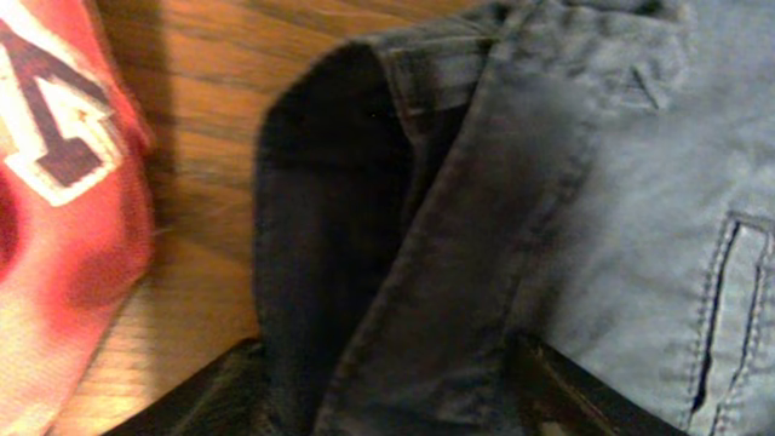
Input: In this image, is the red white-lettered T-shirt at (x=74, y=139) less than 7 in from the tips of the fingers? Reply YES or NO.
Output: YES
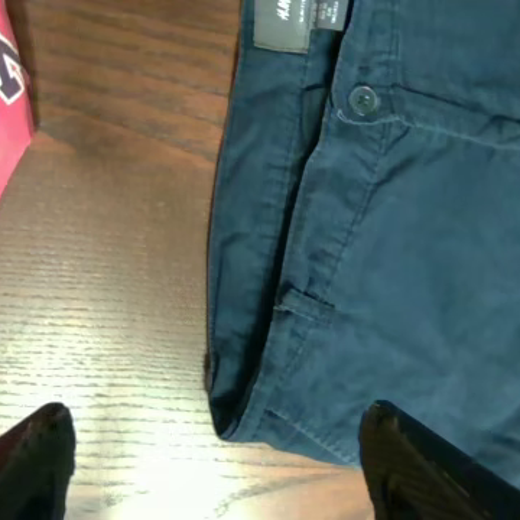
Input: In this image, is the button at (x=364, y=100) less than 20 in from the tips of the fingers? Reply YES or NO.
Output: YES
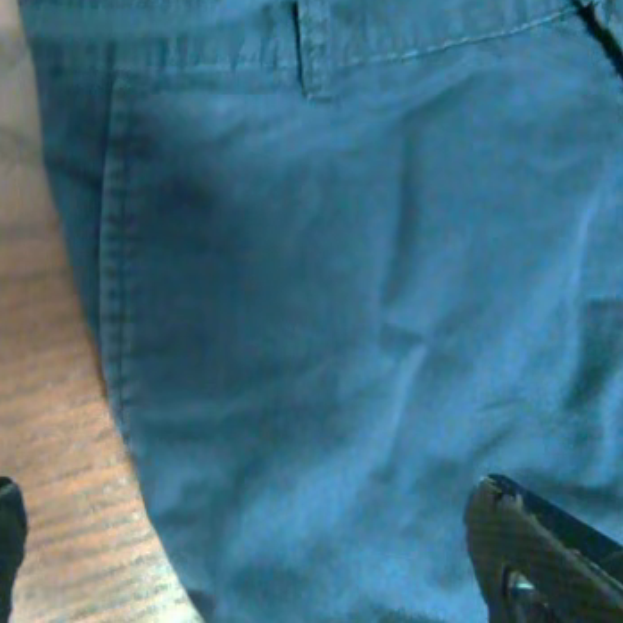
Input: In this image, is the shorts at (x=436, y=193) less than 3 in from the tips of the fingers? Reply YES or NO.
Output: NO
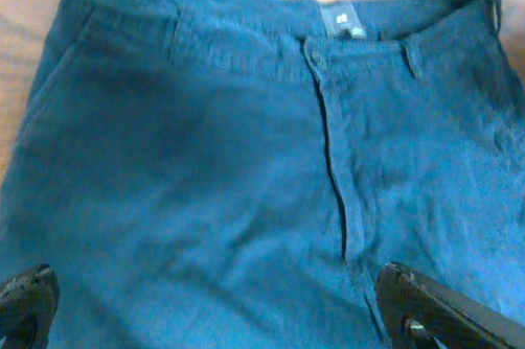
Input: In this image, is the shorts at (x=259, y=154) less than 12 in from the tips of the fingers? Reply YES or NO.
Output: YES
